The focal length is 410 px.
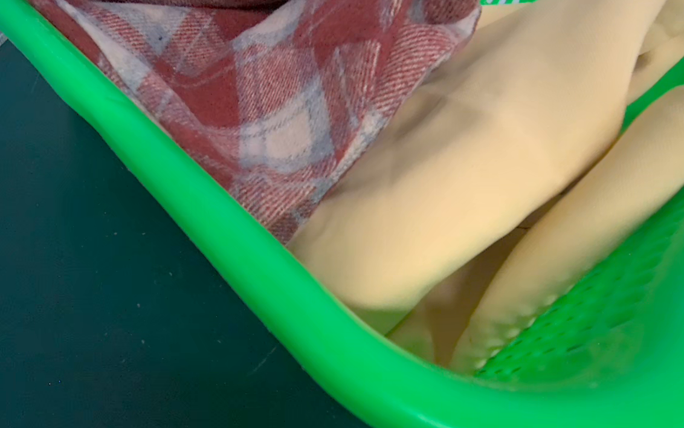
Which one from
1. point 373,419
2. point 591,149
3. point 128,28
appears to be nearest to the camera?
point 373,419

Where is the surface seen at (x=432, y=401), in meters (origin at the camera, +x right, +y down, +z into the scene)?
(0.016, 0.033, 0.079)

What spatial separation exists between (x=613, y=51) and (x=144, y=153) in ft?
0.50

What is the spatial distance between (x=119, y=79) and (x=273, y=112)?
2.84 inches

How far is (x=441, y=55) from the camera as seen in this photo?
15.9cm

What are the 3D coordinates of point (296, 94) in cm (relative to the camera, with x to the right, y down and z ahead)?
(-2.2, -5.2, 19.2)

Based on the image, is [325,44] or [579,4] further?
[325,44]

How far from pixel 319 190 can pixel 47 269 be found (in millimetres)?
144

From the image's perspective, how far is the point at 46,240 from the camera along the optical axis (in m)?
0.19

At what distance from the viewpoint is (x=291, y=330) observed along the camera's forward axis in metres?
0.09

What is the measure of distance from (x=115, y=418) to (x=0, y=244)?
0.387 ft

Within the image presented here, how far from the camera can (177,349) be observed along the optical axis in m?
0.17

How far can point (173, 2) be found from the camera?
8.59 inches

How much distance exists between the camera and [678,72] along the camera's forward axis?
20.9 centimetres

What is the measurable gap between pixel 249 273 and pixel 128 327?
0.11 m

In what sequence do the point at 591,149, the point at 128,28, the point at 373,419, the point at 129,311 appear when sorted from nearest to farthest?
1. the point at 373,419
2. the point at 591,149
3. the point at 129,311
4. the point at 128,28

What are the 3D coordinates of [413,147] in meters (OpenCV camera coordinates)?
(0.024, -0.022, 0.160)

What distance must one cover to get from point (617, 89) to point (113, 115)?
16.1 centimetres

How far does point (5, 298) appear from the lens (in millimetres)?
168

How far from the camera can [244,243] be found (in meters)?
0.10

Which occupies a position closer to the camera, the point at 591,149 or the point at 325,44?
the point at 591,149

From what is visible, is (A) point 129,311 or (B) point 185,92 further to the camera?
(B) point 185,92

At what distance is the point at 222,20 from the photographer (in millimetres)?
231
